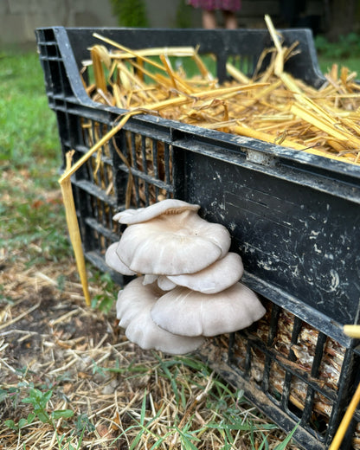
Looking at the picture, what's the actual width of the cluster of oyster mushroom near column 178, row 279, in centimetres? The cluster of oyster mushroom near column 178, row 279: about 13.2cm.
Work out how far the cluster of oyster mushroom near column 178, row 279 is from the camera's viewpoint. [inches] The depth is 22.3in.
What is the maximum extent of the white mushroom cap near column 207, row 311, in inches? Best guess, 3.9in.
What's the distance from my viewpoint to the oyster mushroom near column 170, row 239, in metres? I'd say 0.580m.
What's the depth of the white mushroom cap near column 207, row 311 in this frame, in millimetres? Around 566mm.
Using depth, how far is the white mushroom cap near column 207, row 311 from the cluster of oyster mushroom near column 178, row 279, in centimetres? Looks like 3.8cm.
